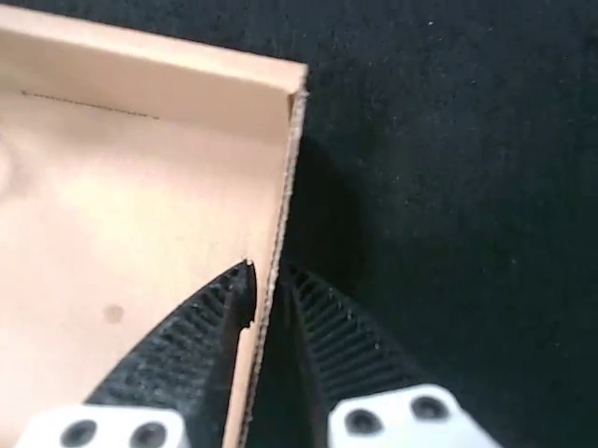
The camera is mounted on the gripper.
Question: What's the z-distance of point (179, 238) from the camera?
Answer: 0.149 metres

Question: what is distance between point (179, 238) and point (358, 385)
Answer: 0.087 metres

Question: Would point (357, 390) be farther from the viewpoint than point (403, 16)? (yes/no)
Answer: no

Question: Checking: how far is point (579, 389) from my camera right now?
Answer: 0.149 metres

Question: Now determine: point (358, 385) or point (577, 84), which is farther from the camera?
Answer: point (577, 84)

